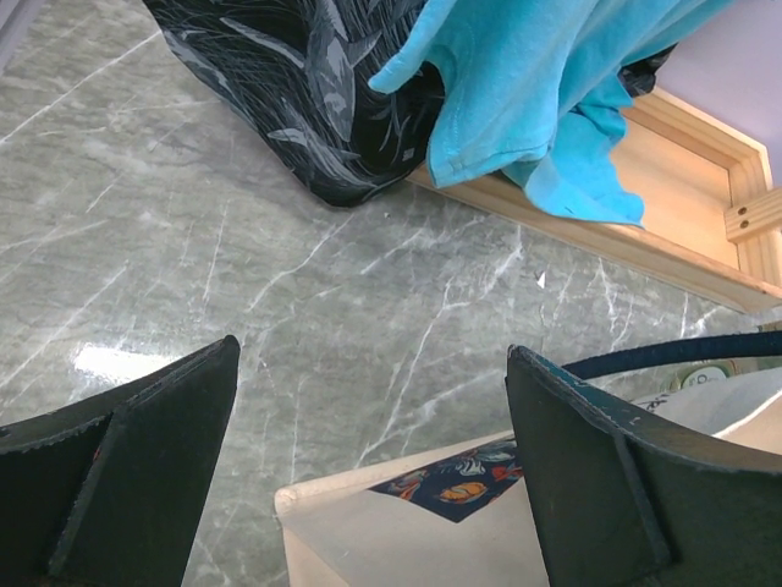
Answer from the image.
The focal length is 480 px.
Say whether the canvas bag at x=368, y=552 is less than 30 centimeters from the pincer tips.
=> yes
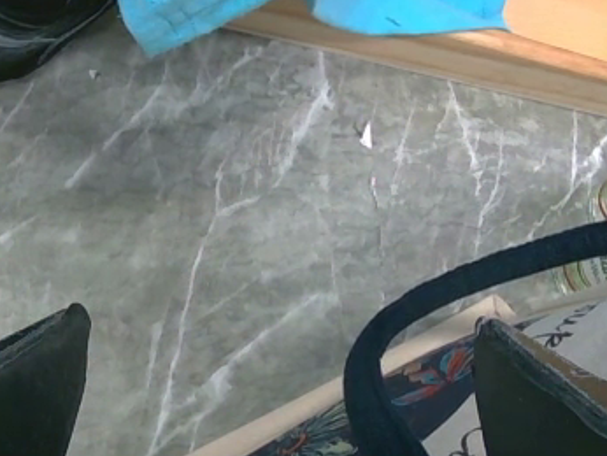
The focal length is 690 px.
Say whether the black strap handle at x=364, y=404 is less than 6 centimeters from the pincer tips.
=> no
